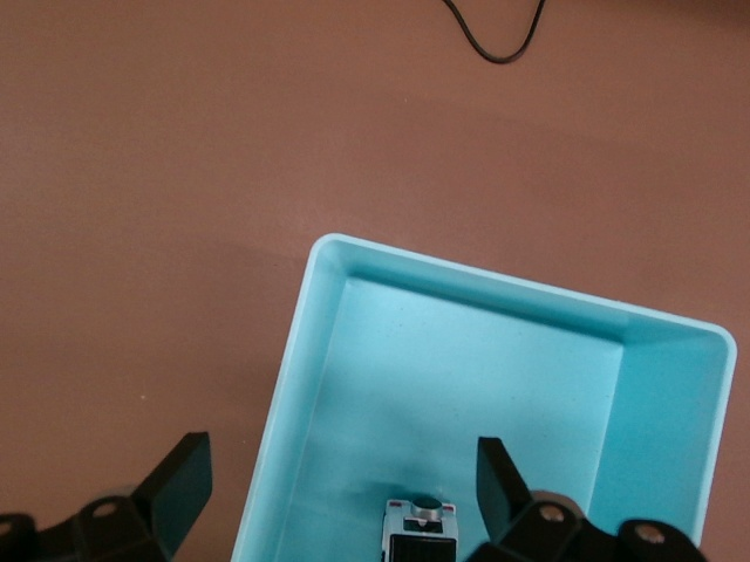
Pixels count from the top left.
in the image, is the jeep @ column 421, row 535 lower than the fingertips yes
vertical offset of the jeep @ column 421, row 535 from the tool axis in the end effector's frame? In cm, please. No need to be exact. 12 cm down
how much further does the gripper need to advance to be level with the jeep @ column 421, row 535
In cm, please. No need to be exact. 12 cm
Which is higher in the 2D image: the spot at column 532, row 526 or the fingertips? the fingertips
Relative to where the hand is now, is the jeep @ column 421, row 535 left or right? right
